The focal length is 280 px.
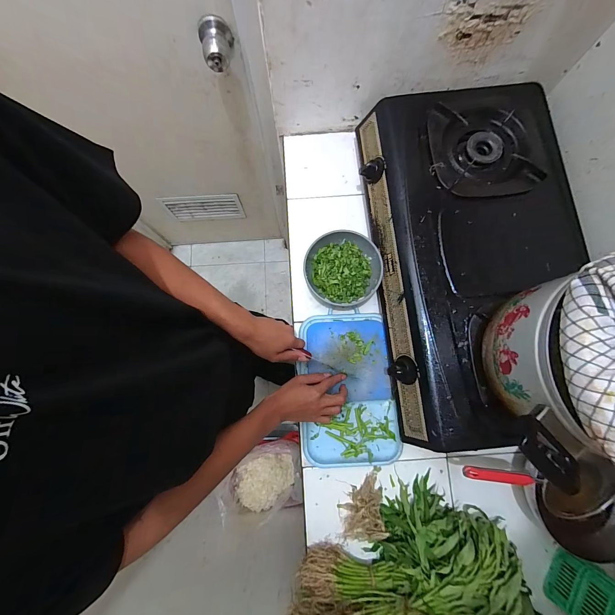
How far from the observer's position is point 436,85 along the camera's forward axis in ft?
1.984

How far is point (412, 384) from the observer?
531mm

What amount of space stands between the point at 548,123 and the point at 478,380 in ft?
1.901

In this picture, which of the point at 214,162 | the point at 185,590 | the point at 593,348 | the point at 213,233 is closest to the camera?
the point at 593,348

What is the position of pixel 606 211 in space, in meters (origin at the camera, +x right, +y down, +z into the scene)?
(0.601, -0.192, 0.567)

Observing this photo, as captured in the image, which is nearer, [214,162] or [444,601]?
[444,601]

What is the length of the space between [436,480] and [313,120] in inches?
33.05

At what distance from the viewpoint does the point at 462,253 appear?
528mm

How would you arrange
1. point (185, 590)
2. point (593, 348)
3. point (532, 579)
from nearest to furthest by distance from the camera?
1. point (593, 348)
2. point (532, 579)
3. point (185, 590)

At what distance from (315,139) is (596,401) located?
0.721 m

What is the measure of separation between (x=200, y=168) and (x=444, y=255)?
80.1 cm

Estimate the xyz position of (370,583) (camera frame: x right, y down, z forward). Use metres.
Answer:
(0.113, 0.490, 0.502)

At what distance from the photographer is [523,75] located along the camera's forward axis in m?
0.601

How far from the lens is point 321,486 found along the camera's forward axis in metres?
0.578

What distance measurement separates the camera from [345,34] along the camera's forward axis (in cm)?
49.4

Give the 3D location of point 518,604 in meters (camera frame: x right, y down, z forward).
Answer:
(0.331, 0.466, 0.442)

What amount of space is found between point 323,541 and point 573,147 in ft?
3.087

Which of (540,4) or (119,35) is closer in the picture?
(540,4)

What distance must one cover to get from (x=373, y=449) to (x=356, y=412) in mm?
78

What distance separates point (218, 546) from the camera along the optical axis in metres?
0.800

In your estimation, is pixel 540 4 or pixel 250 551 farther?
pixel 250 551

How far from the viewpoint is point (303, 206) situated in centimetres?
68.4

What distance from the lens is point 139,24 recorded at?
20.83 inches
